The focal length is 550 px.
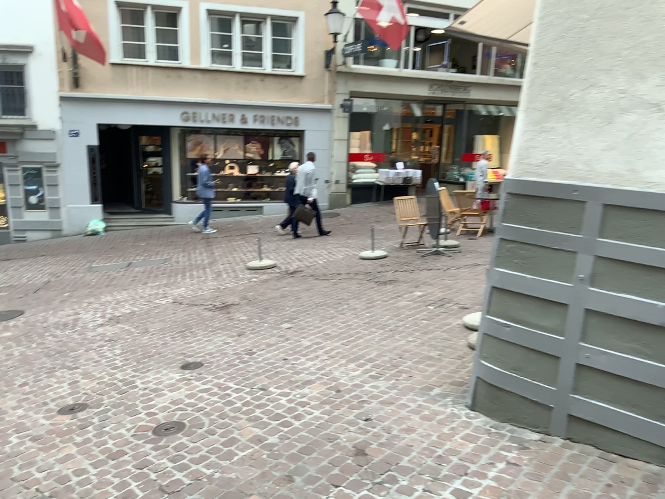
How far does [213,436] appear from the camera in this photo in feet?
10.8

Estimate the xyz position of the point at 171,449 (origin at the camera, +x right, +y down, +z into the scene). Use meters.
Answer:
(-0.89, 1.15, 3.17)

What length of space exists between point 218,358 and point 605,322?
10.3ft

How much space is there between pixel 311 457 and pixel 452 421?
900 millimetres

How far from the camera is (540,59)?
294 cm

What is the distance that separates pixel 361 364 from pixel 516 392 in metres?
1.62

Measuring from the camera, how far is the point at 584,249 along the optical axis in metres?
2.77

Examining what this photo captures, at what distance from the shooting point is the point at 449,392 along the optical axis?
12.4ft

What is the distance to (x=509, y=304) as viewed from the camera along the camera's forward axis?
122 inches

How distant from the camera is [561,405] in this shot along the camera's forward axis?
9.39 feet

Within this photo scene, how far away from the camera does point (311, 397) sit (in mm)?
3814

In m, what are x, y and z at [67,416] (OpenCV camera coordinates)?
(-1.78, 1.14, 3.80)

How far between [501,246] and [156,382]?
110 inches

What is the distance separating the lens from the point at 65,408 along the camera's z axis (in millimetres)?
3945

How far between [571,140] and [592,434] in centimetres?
149

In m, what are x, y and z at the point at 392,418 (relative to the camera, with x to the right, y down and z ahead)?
(0.40, 1.04, 3.41)

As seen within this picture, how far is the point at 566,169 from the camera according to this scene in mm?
2857

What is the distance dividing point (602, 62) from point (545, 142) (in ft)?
1.51
